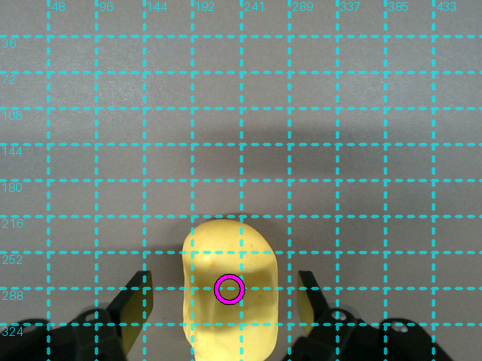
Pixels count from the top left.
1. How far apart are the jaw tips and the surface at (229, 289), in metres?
0.015 meters
